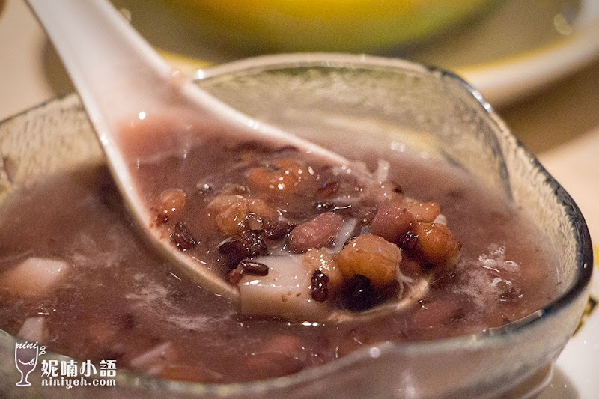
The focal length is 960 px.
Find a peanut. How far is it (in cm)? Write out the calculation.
Location: (370, 259)
Edge pixels: (337, 254), (398, 263)
Apparent size = √((398 − 337)² + (263 − 254)²) = 62 px
Physical size ≈ 1.1 cm
Depth = focal length × physical size / apparent size = 960 × 1.1 / 62 = 17.0 cm
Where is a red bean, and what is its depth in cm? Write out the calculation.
Location: (315, 232)
Edge pixels: (290, 245), (342, 218)
Apparent size = √((342 − 290)² + (245 − 218)²) = 59 px
Physical size ≈ 1.2 cm
Depth = focal length × physical size / apparent size = 960 × 1.2 / 59 = 19.5 cm
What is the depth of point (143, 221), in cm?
20.2
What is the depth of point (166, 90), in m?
0.235
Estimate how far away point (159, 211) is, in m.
0.203
